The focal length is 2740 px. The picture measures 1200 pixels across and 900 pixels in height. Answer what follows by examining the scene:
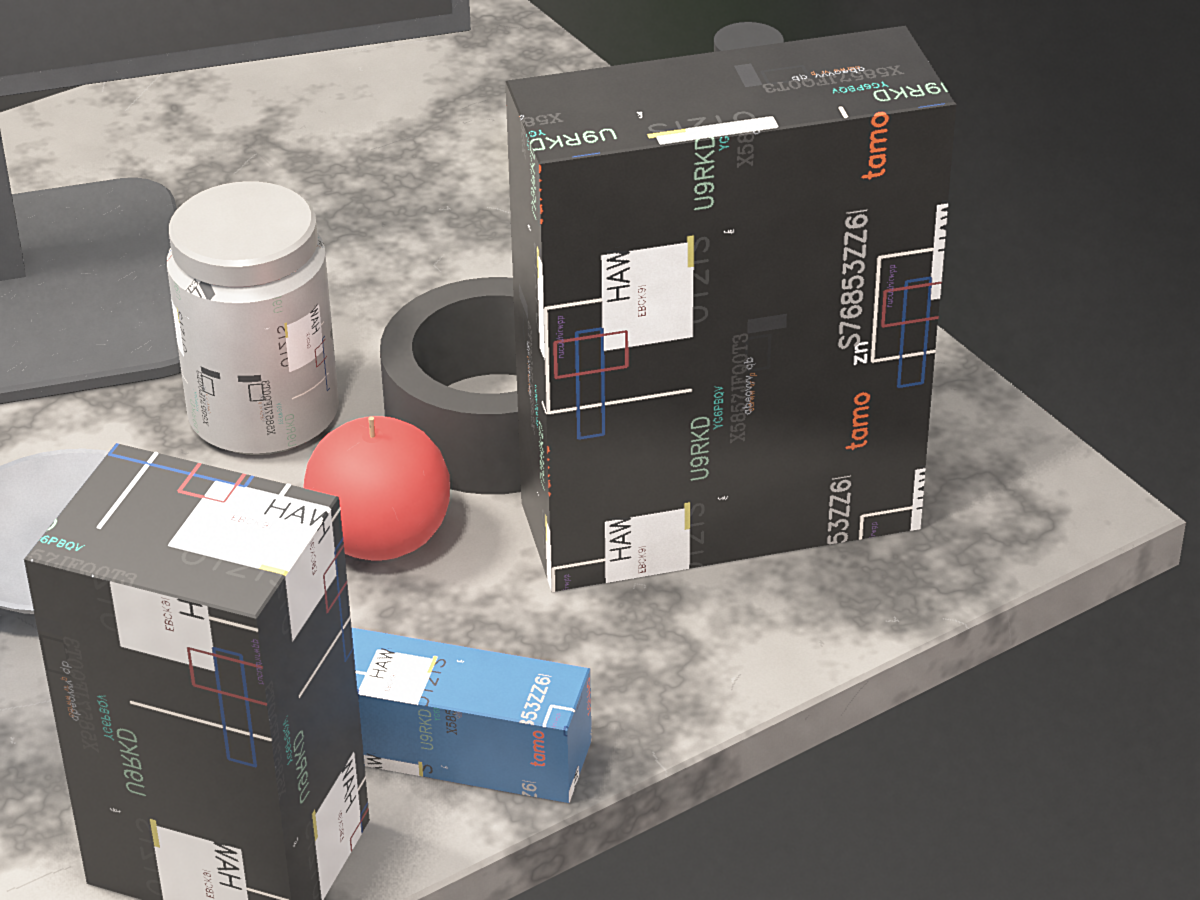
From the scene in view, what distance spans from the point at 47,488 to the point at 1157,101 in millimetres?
2092

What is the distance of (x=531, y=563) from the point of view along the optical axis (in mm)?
1235

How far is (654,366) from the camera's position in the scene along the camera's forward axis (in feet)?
3.778

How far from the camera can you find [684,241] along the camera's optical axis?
111.4 centimetres

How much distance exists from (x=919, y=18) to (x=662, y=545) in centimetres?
214.4

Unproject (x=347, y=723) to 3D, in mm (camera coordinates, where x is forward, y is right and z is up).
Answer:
(1064, -98, -106)

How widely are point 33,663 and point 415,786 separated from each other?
0.609ft

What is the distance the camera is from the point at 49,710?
1166 mm

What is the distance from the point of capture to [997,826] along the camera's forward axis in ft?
7.414

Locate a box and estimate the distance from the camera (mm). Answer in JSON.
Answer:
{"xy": [202, 680], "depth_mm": 985}

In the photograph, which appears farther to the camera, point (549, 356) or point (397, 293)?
point (397, 293)

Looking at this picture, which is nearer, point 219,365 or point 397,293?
point 219,365

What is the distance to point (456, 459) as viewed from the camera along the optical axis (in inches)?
49.68

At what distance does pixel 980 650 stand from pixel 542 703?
22.3 cm

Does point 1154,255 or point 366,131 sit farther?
point 1154,255

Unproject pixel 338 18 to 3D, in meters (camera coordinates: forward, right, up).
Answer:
(1.333, -0.127, 0.210)

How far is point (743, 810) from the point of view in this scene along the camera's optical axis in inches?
89.63

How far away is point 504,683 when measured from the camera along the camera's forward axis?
111.3cm
